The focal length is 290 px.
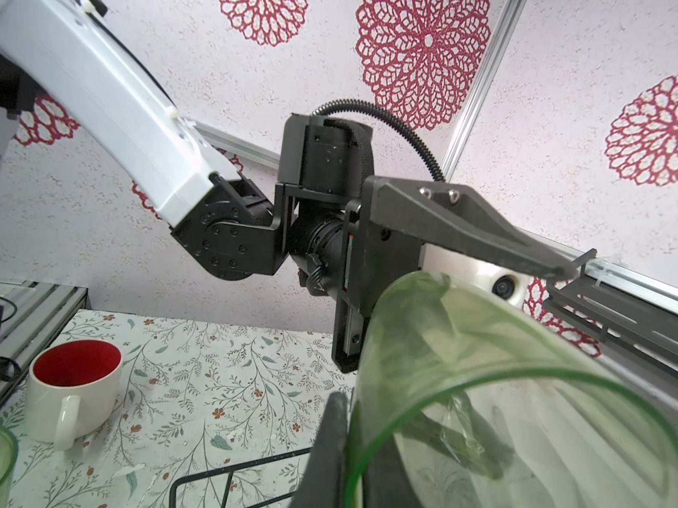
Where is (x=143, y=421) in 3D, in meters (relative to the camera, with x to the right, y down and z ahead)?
(-0.270, 0.218, 0.418)

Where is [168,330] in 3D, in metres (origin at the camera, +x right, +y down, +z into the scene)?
(-0.337, 0.142, 0.592)

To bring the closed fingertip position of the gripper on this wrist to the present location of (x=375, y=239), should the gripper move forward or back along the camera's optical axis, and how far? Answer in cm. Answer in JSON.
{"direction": "forward", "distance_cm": 5.3}

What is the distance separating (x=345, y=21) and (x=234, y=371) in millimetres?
708

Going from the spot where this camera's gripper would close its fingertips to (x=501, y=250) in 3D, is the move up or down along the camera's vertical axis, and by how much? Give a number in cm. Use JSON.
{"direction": "up", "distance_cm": 5.0}

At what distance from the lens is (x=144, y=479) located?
0.36 meters

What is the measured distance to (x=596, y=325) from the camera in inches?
14.92

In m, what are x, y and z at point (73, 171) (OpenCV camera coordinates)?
(-0.479, -0.141, 0.543)

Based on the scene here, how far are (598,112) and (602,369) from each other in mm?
671

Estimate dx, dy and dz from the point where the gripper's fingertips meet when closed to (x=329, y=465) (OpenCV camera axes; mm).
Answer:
(-7, -4, -31)

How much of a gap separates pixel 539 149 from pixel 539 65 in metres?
0.20

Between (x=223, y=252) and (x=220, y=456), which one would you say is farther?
(x=220, y=456)

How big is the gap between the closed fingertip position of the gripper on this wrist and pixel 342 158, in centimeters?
16.7

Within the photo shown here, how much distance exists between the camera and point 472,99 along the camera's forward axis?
29.53 inches

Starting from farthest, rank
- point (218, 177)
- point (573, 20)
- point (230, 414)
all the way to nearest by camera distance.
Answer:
point (573, 20) → point (230, 414) → point (218, 177)

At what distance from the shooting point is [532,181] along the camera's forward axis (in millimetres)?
583

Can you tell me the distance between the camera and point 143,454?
381mm

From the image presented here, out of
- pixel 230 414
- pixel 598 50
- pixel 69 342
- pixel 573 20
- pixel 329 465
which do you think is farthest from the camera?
pixel 573 20

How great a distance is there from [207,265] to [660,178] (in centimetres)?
63.6

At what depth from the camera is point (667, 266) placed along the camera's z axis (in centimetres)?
38.3

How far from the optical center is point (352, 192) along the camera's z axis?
0.731 feet

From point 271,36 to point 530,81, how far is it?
1.934 ft

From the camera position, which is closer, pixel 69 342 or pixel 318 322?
pixel 69 342

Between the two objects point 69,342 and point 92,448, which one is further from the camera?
point 69,342

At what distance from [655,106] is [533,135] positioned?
0.20 metres

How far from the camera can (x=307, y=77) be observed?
0.61 m

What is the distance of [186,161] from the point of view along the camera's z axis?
0.22m
